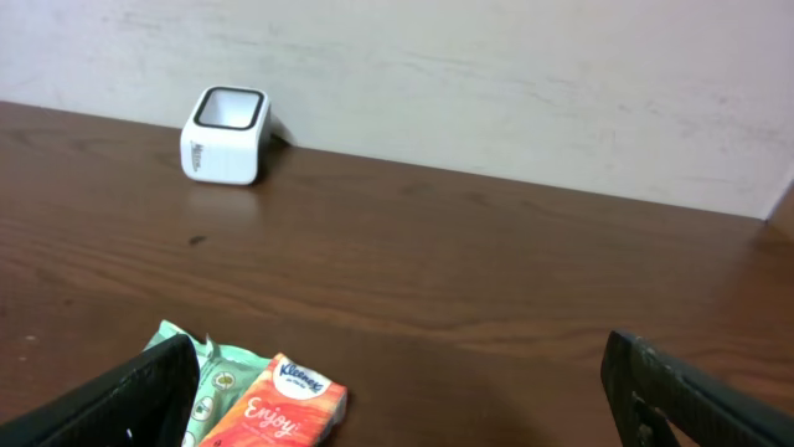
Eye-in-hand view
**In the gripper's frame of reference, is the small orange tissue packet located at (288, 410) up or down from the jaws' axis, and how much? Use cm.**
down 11.0

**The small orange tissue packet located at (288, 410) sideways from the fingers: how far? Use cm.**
left 5.7

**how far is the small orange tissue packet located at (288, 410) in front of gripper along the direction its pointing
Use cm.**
8.1

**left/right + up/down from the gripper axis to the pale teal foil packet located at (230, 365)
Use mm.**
left 98 / down 106

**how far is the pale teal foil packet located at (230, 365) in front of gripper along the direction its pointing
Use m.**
0.109

